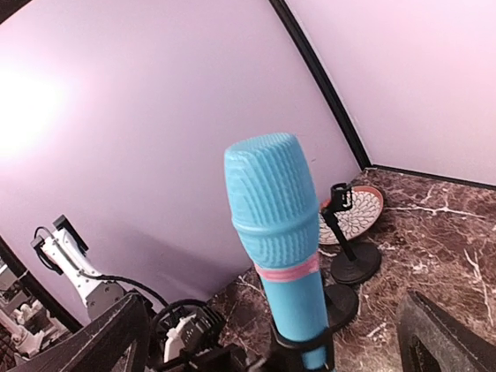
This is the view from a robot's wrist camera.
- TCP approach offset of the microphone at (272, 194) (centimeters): 5
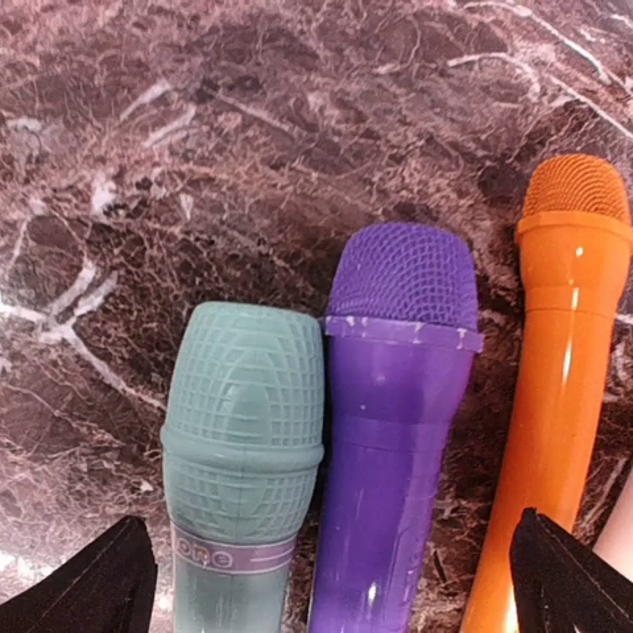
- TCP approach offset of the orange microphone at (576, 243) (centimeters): 7
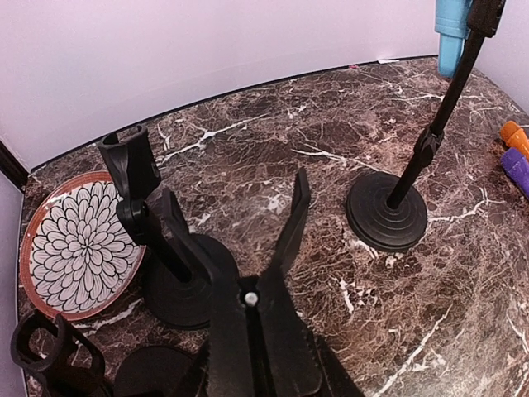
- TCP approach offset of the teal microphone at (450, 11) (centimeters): 12
